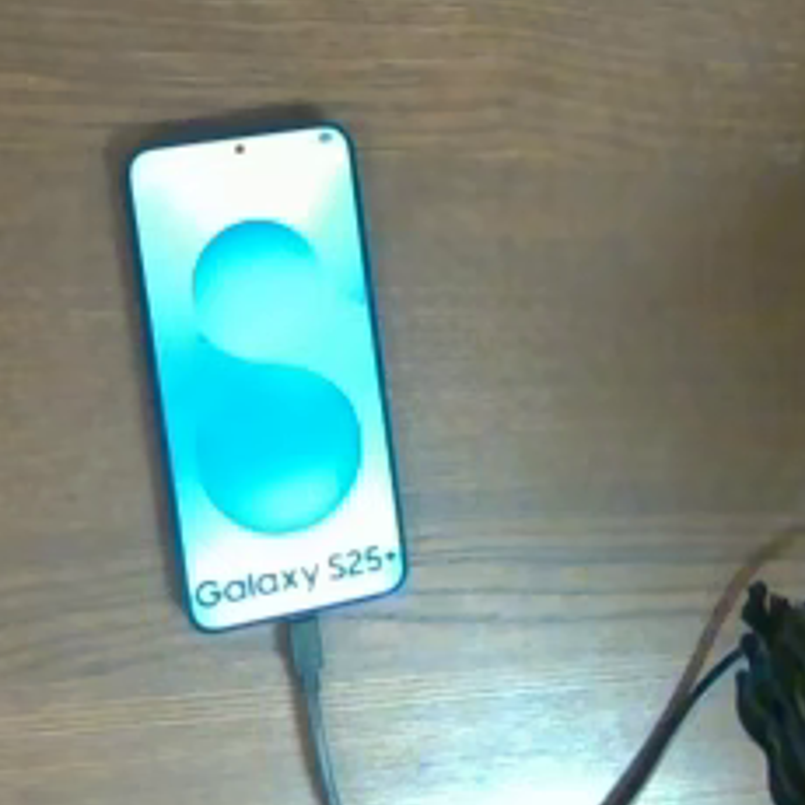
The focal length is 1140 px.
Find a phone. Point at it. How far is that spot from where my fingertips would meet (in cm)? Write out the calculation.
Where the fingertips would meet: pixel (242, 649), depth ≈ 9.5 cm
Phone: pixel (239, 197), depth ≈ 36.3 cm
Ahead = object depth − fingertip depth = 36.3 − 9.5 = 26.8 cm
Right of the fingertips ≈ -0.3 cm
Down from the fingertips ≈ -4.9 cm
Straight-line distance = √(ahead² + right² + down²) = √(26.8² + (-0.3)² + (-4.9)²) = 27.2 cm
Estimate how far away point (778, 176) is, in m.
0.420
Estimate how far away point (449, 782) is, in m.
0.395
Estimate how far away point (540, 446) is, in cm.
40.0
